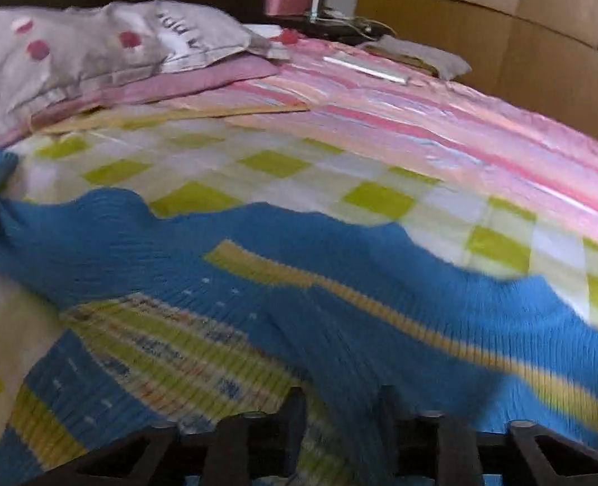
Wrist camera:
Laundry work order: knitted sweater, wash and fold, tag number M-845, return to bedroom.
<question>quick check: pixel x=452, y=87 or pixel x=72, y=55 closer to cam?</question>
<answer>Pixel x=72, y=55</answer>
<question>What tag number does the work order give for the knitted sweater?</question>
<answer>The tag number is M-845.</answer>
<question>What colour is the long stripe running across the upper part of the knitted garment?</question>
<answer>The long stripe is yellow.</answer>
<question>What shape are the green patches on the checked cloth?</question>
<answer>The green patches are four-sided, like squares or rectangles.</answer>
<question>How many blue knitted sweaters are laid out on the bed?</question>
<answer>There is one blue knitted sweater on the bed.</answer>
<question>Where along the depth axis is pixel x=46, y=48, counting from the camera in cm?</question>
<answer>45cm</answer>
